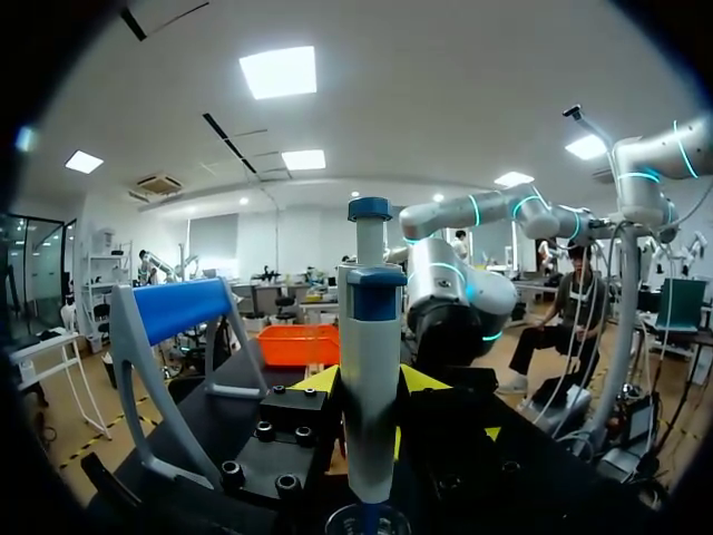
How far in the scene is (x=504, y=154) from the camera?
268.9 centimetres

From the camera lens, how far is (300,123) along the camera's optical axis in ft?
6.902

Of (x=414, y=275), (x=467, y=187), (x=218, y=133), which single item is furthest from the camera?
(x=467, y=187)

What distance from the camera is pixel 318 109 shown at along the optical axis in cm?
189.6

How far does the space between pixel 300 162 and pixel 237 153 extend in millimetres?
937

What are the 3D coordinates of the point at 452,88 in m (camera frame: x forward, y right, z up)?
(1.534, 0.775, 1.743)

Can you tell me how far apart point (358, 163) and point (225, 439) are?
12.201ft

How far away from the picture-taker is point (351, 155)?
3.061 m

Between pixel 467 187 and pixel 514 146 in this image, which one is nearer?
pixel 514 146

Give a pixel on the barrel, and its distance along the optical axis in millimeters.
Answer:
(370,368), 86 millimeters

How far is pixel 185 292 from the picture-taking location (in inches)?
10.78

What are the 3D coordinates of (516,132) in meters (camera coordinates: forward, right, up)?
(2.034, 1.797, 1.785)

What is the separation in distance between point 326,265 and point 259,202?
6.621ft

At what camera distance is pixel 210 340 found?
41.7 cm

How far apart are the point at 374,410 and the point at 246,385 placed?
0.552m

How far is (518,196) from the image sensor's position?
61.8cm

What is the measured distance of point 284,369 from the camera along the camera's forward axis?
0.609m

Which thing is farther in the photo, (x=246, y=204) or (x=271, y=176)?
(x=246, y=204)
